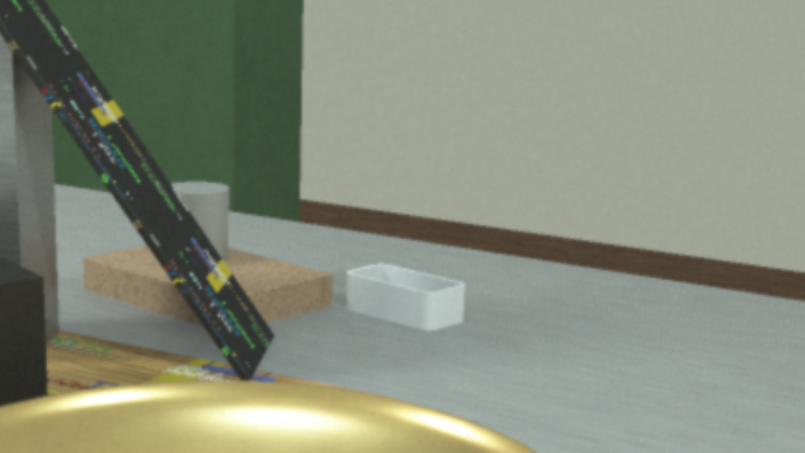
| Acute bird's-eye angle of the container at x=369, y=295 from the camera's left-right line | 41° |
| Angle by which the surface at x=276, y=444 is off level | 25° |
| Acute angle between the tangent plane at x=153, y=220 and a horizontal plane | 55° |
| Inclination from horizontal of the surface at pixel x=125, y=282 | 89° |
